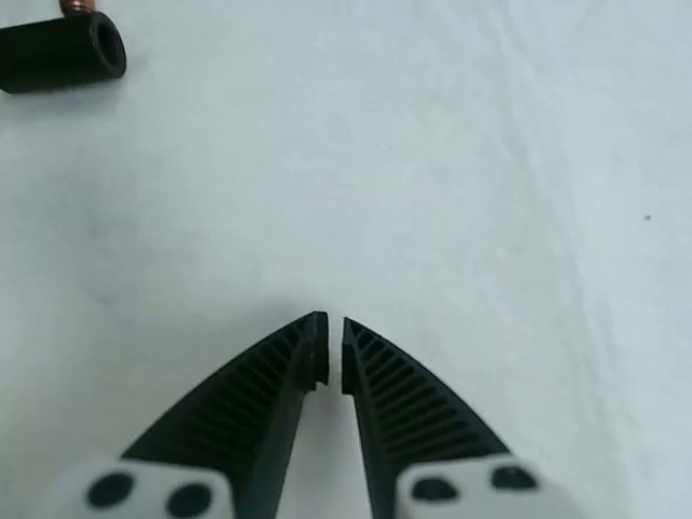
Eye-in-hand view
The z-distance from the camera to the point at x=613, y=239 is 0.138 metres.
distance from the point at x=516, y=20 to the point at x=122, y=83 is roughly 0.116 metres
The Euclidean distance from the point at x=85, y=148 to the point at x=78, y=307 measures 0.048 metres.
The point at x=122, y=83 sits 0.148 metres from the camera.
